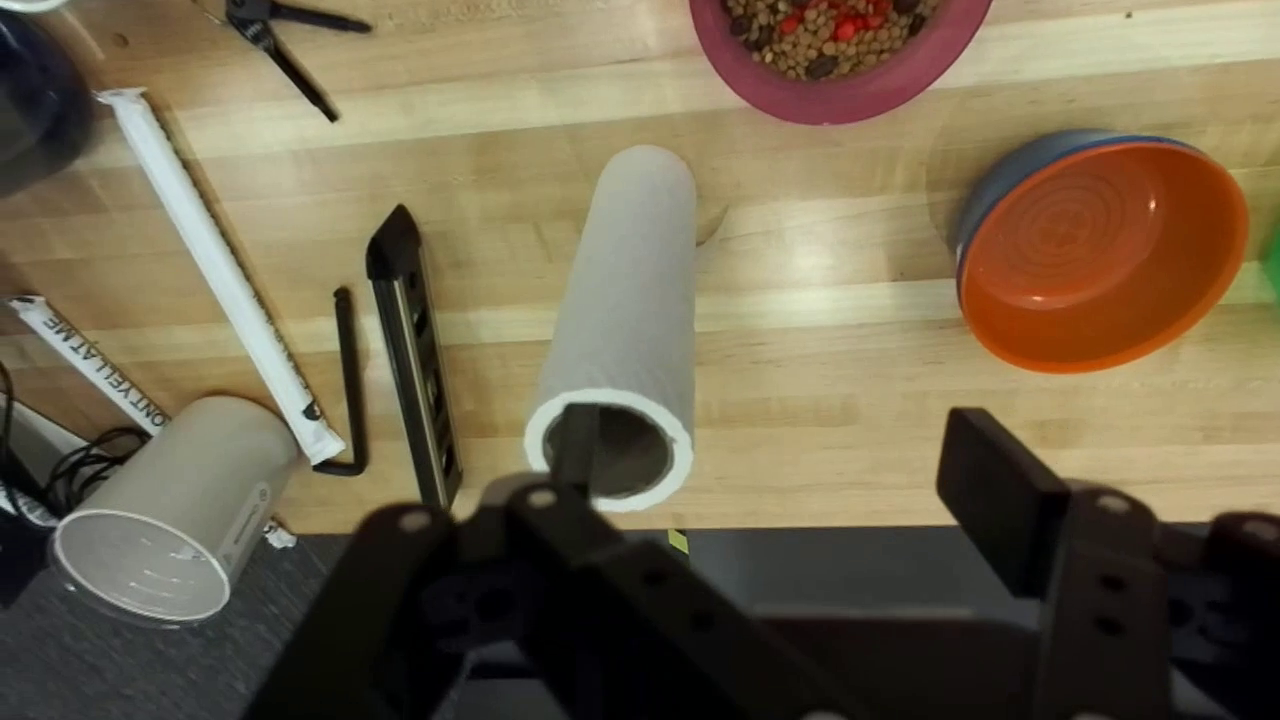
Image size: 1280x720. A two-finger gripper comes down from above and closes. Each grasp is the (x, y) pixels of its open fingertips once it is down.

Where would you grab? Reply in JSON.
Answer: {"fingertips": [[505, 327], [735, 431]]}

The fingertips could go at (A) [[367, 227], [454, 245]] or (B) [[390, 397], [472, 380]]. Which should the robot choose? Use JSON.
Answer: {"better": "B", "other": "off_balance"}

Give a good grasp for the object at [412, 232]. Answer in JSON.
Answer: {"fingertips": [[389, 388], [461, 308]]}

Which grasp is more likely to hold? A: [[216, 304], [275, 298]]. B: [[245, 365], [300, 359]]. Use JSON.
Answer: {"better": "A", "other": "off_balance"}

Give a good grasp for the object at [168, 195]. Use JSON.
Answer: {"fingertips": [[198, 302], [293, 298]]}

